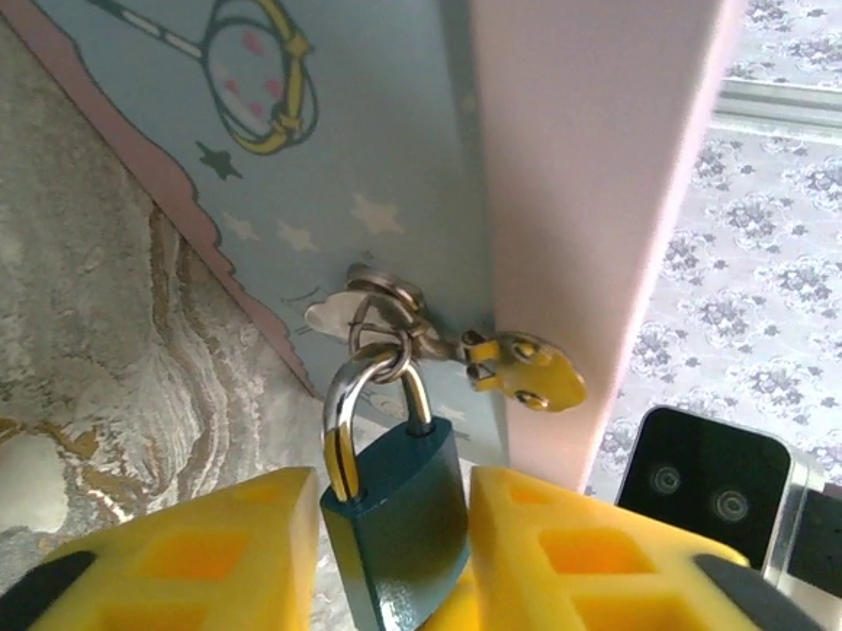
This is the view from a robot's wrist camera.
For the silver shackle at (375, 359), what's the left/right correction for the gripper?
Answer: left 0.003 m
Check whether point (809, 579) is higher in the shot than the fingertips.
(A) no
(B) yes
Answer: A
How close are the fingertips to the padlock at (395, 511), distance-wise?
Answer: 0.010 m
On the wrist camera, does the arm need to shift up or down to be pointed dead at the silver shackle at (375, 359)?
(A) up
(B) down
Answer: A
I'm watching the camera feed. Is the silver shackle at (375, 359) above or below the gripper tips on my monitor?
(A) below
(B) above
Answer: B
